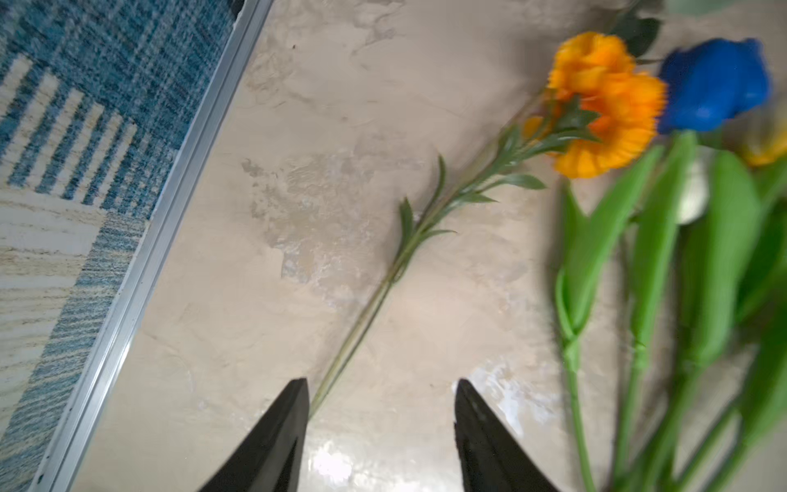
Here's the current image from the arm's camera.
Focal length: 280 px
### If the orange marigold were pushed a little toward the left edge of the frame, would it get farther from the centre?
no

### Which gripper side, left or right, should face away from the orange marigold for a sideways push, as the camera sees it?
left

